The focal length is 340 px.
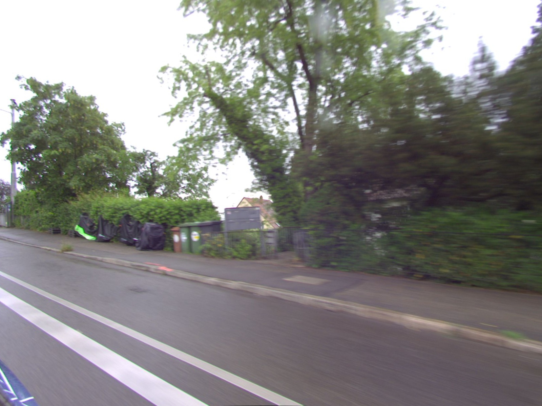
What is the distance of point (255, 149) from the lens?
41.5 ft

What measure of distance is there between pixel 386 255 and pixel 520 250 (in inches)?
91.8

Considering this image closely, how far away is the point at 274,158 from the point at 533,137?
9.09 m

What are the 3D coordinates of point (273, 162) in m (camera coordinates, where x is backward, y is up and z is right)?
(-13.29, 1.53, 0.07)

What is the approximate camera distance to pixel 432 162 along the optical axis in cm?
699

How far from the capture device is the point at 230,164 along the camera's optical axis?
1289 centimetres

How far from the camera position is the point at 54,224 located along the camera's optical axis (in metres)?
18.3

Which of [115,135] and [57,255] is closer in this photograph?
[57,255]

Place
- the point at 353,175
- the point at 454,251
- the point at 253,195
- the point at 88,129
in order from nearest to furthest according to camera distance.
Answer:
the point at 454,251, the point at 353,175, the point at 253,195, the point at 88,129

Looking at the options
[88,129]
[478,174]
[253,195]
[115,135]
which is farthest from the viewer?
[115,135]

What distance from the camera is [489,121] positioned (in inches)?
198

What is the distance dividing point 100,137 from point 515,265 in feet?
66.3

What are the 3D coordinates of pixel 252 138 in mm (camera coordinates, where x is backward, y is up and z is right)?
(-13093, 2424, -721)

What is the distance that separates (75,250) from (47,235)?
760 centimetres

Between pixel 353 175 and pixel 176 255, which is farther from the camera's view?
pixel 176 255

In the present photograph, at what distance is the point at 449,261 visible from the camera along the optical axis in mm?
6277

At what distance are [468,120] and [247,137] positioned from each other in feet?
28.2

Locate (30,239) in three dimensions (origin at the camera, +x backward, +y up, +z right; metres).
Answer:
(-16.23, -1.73, -11.62)

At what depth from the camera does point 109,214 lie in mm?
13763

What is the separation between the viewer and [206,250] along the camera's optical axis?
994 centimetres

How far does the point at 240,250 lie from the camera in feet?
33.5

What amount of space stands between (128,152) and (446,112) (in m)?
18.7

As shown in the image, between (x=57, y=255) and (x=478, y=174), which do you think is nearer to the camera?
(x=478, y=174)
